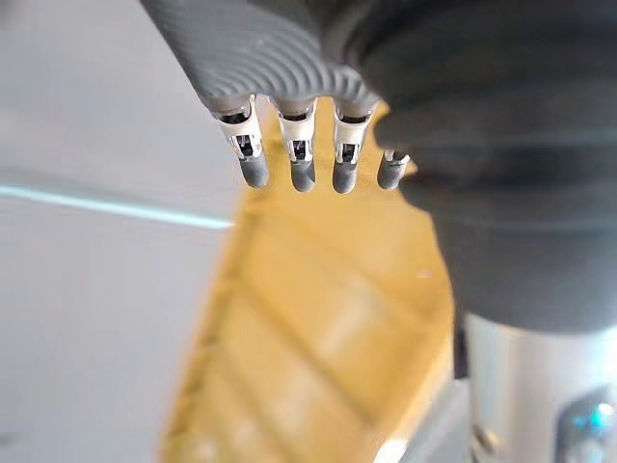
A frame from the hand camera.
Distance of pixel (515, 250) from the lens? Approximately 56 millimeters
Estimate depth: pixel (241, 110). Approximately 107 millimeters
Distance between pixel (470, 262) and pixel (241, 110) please Approximately 92 millimeters
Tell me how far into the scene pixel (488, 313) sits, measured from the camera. Approximately 64 millimeters
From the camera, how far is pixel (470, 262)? Approximately 63 millimeters
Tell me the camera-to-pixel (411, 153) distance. Approximately 64 millimeters
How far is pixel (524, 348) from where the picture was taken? Approximately 60 millimeters
